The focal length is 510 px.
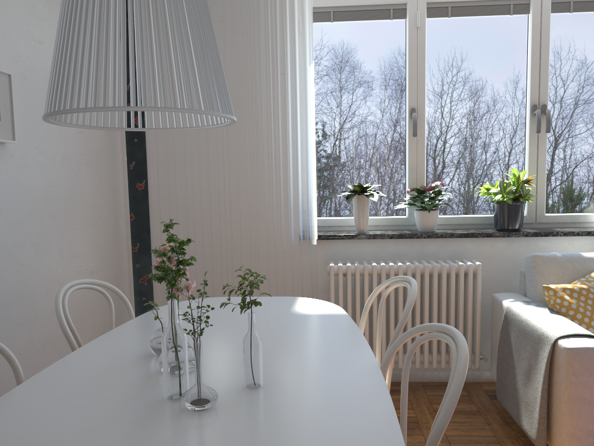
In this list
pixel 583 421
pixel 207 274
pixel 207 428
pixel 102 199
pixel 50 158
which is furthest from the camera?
pixel 207 274

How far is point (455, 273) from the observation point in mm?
2987

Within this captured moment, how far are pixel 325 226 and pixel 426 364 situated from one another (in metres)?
1.07

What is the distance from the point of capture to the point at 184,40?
9.97 ft

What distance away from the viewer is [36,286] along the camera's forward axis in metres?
2.24

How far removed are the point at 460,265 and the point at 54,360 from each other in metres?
2.17

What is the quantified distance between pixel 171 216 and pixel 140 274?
1.53 feet

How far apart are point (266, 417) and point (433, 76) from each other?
2761mm

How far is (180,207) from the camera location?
313 centimetres

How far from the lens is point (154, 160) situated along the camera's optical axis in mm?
3129

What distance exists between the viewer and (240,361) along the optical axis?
1440mm

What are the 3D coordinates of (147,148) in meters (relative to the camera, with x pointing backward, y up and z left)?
(-3.10, 0.50, 0.90)

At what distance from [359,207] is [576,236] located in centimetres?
129

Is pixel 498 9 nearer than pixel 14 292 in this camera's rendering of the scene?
No

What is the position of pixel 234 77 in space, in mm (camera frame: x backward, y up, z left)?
(-3058, 918, 374)

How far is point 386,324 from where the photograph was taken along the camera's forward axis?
3216 millimetres

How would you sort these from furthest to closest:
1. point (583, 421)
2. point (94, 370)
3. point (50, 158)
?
point (50, 158) → point (583, 421) → point (94, 370)

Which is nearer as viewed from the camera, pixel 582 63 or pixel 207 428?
pixel 207 428

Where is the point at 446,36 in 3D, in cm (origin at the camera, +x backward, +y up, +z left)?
(-326, 124, -95)

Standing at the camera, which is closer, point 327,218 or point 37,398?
point 37,398

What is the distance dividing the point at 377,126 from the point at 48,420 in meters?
2.70

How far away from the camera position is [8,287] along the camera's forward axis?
2046mm

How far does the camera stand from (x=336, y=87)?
3.33m
